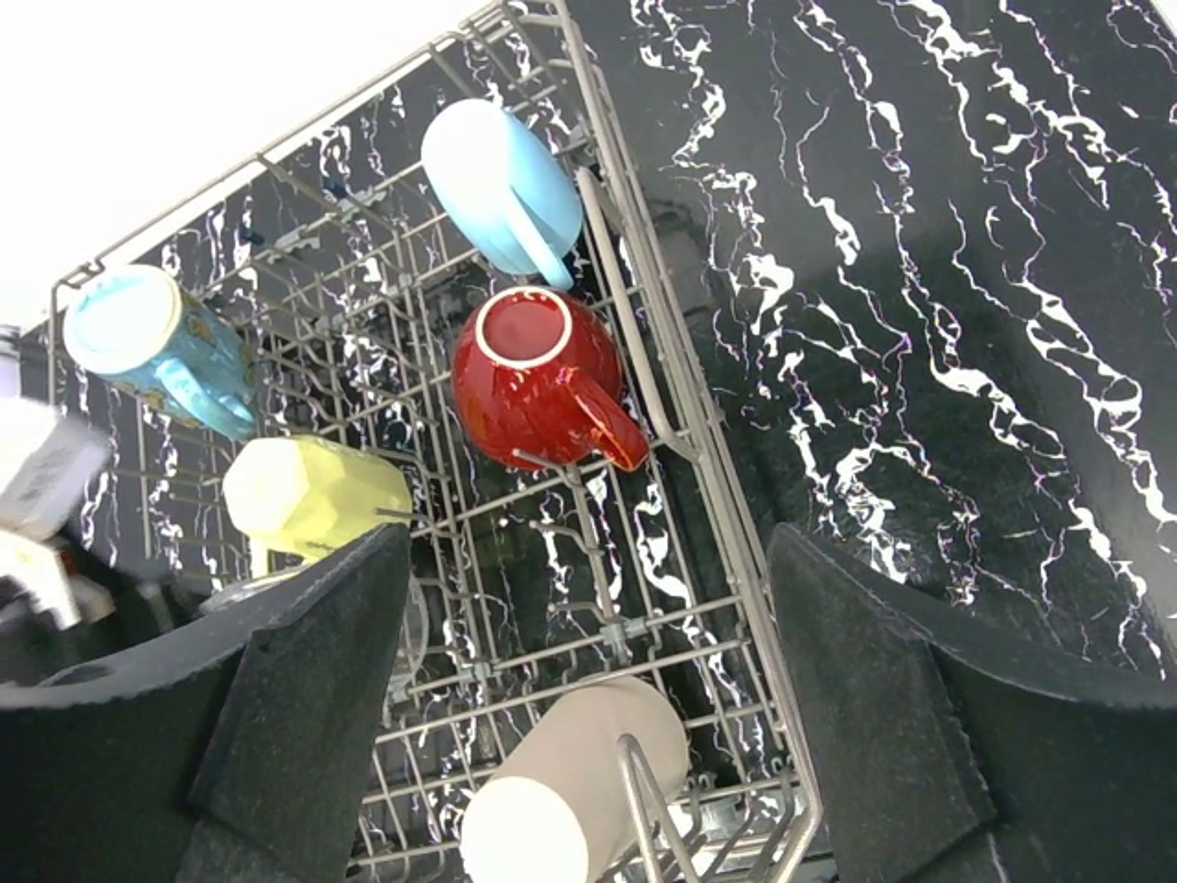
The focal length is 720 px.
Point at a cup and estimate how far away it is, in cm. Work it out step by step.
Pixel: (537, 363)
Opposite edges: (453, 376), (622, 379)
Size in the image = √((622 − 453)² + (379 − 376)²) = 169 px
True size ≈ 10.3 cm
Distance from the camera = focal length × true size / size in the image = 720 × 10.3 / 169 = 43.9 cm
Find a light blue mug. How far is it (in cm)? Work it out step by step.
Pixel: (137, 332)
Opposite edges: (144, 400), (201, 305)
Size in the image = √((201 − 144)² + (400 − 305)²) = 111 px
True size ≈ 8.0 cm
Distance from the camera = focal length × true size / size in the image = 720 × 8.0 / 111 = 51.9 cm
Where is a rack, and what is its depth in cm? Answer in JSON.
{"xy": [565, 578], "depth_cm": 51.2}
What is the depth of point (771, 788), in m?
0.43
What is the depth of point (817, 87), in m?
0.50
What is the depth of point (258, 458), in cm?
44.6
